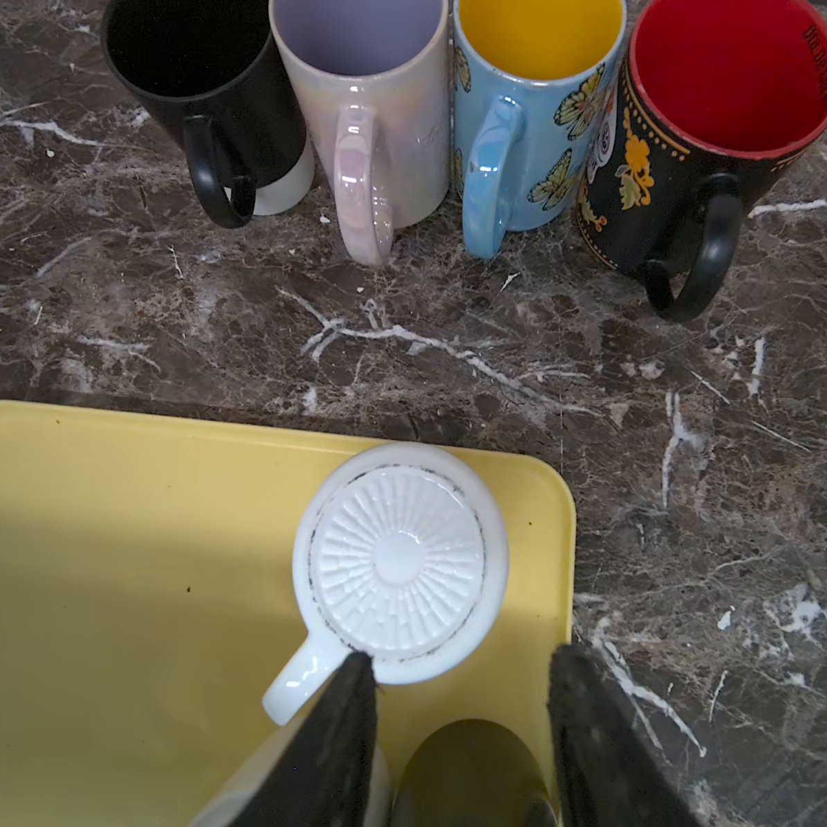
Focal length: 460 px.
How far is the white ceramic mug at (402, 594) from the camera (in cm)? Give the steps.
True size ≈ 8.6 cm
Edge pixels: (293, 572), (498, 614)
Size in the image = √((498 − 293)² + (614 − 572)²) = 209 px
Depth = focal length × true size ÷ size in the image = 460 × 8.6 ÷ 209 = 18.9 cm
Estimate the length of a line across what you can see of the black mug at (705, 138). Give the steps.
True size ≈ 8.9 cm
Edge pixels: (618, 80), (772, 184)
Size in the image = √((772 − 618)² + (184 − 80)²) = 186 px
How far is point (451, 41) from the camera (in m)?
0.227
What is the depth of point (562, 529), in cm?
27.5
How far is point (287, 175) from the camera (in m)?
0.299
